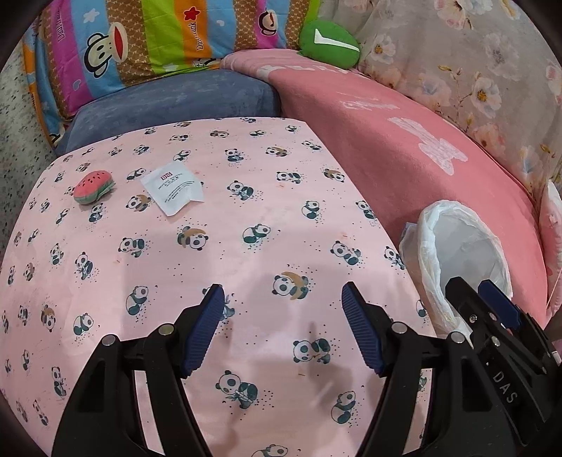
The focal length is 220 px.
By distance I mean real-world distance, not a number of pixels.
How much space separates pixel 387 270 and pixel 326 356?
125 millimetres

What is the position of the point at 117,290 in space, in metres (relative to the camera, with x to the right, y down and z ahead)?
(-0.170, 0.065, 0.169)

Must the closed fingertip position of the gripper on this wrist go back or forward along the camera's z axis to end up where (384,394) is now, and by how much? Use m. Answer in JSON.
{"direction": "back", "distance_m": 0.085}

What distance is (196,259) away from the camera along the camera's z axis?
0.685ft

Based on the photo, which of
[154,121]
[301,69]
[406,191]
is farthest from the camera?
[301,69]

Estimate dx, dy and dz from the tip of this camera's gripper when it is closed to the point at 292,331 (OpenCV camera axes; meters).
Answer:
(0.010, 0.058, 0.049)

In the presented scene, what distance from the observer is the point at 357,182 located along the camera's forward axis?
0.51 meters

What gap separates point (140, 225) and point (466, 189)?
0.58 m

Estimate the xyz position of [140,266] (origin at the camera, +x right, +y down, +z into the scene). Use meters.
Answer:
(-0.149, 0.040, 0.191)

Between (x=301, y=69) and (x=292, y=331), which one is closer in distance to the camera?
(x=292, y=331)

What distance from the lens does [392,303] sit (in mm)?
207

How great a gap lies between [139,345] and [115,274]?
0.541 ft

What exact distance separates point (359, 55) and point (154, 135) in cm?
117.6

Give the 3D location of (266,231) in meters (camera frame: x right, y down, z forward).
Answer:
(-0.017, 0.003, 0.243)

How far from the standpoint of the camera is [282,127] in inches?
16.26

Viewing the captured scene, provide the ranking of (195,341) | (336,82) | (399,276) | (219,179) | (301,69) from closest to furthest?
(195,341)
(399,276)
(219,179)
(336,82)
(301,69)

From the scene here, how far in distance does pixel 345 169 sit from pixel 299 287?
41.3 cm

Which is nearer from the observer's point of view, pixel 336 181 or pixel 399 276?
pixel 399 276

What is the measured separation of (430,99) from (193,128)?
3.431ft

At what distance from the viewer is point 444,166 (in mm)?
359

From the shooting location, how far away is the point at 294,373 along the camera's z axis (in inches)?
6.14

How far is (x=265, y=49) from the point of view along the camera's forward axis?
2.681 ft

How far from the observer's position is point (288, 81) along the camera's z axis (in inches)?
22.63

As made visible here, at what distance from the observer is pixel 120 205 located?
0.762 ft

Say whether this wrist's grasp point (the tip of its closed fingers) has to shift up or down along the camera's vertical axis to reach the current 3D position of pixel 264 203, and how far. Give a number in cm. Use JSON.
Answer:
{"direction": "up", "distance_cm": 6.6}

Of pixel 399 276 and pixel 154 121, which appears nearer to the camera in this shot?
pixel 399 276

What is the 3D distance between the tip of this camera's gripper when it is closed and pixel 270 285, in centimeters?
7.7
